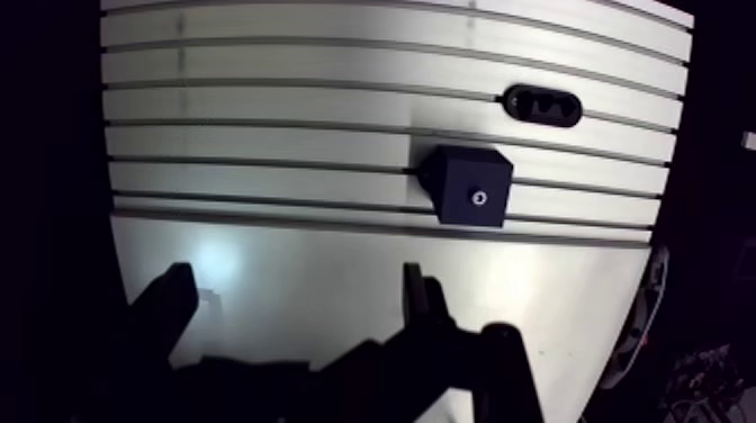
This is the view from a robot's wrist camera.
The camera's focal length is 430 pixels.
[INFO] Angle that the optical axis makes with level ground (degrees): 70
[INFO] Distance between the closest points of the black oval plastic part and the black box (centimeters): 4.5
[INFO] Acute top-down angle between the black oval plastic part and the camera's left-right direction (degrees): 5
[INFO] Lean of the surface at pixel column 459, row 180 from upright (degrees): 88
